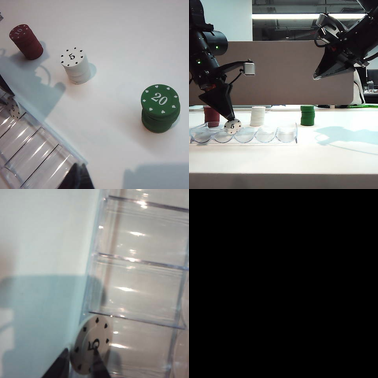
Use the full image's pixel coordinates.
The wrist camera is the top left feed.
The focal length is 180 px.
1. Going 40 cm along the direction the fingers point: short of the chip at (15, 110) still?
No.
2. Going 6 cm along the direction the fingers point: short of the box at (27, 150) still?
Yes.
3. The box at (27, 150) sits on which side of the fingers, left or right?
left
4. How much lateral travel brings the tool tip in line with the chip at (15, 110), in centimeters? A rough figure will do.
left by 12
